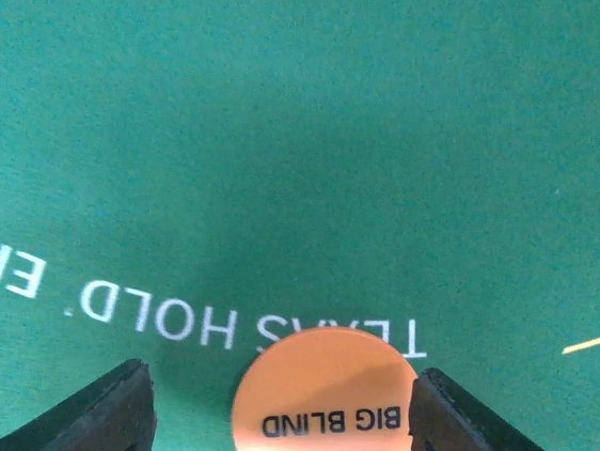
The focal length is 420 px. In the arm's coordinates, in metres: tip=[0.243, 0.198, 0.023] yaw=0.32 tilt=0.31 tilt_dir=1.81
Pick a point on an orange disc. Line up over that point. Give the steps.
Orange disc: pixel (320, 428)
Spot straight below the gripper: (286, 376)
Offset right in the image ~ 0.009 m
Offset up in the image ~ -0.014 m
Image right, in the arm's axes = (cos(yaw), sin(yaw)) = (cos(0.32), sin(0.32)) = (0.949, 0.315)
Image up, in the arm's axes = (-sin(yaw), cos(yaw)) = (-0.315, 0.949)
Move = offset right * image right + offset up * image up = 0.009 * (0.949, 0.315) + (-0.014) * (-0.315, 0.949) = (0.013, -0.010) m
Goal = tip + move = (0.243, 0.198) + (0.013, -0.010) = (0.256, 0.188) m
Distance to move = sqrt(0.013**2 + (-0.010)**2) = 0.016 m
Already lined up (within 0.02 m)? 0.016 < 0.02, so yes
